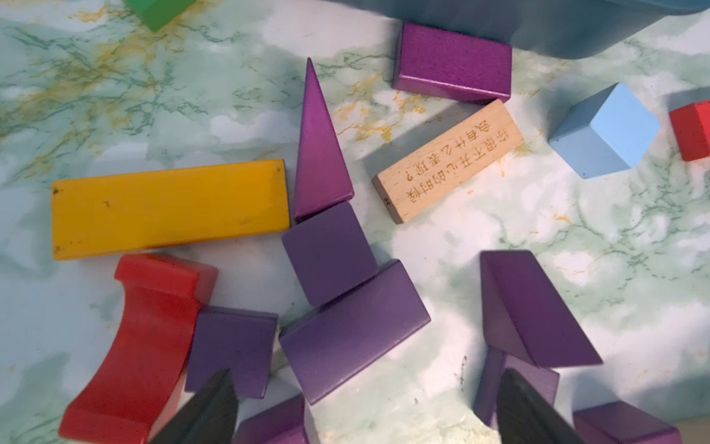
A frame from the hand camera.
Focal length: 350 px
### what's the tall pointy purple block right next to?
It's next to the right end of the long yellow block, with a purple block touching its base.

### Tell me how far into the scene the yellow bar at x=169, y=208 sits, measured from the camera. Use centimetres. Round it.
14

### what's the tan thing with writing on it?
It's a plain wooden rectangular block with Chinese characters printed on its face.

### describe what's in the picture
Colored toy blocks, many of them purple, are scattered on a green-and-white marble-patterned surface, with part of a dark teal container at the top and dark gripper tips at the bottom.

